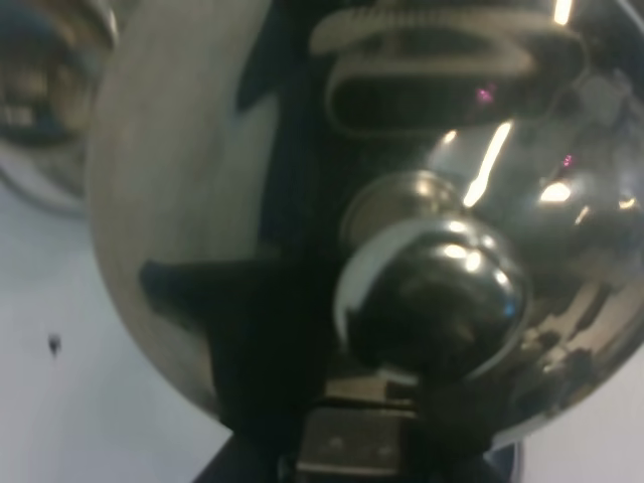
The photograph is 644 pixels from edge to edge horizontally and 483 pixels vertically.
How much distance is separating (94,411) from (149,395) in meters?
0.02

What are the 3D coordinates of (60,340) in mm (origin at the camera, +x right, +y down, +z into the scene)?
(-109, 39, 252)

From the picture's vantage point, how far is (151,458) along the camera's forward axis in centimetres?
25.4

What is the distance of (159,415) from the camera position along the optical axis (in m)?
0.25

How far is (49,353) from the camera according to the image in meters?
0.25

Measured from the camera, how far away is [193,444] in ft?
0.83

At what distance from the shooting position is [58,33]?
8.38 inches

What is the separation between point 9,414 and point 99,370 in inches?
1.71

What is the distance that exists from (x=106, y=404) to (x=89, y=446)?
0.065 feet

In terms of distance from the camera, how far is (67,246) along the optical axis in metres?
0.25

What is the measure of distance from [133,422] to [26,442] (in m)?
0.05

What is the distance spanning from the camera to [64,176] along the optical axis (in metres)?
0.24

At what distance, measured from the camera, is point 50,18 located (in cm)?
21.1

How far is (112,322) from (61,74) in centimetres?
9.7

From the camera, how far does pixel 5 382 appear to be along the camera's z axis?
0.26 meters

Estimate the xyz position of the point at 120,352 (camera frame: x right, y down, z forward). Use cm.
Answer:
(-8.5, 4.4, 25.1)

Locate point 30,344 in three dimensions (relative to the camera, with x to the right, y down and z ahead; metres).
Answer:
(-0.122, 0.041, 0.253)
